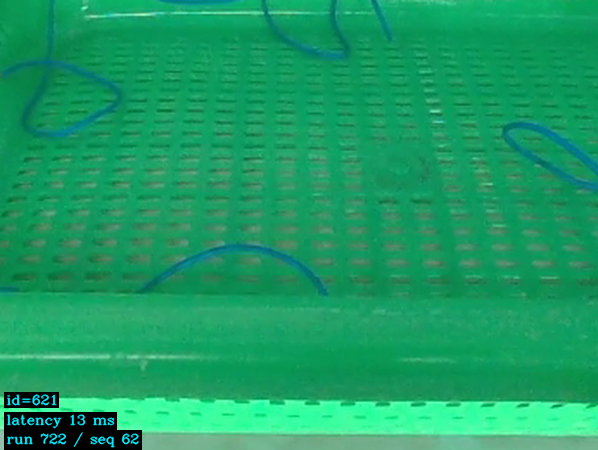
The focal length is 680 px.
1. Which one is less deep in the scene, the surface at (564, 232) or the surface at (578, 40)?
surface at (564, 232)
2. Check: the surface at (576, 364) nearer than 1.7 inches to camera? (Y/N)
N
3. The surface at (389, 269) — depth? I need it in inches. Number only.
8.6
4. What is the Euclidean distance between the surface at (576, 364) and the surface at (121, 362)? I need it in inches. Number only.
2.5
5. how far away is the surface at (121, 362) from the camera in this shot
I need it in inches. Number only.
3.8
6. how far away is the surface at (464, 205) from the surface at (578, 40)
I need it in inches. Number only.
4.7
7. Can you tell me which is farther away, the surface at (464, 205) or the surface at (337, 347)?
surface at (464, 205)
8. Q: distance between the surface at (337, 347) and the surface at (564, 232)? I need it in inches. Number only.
6.1
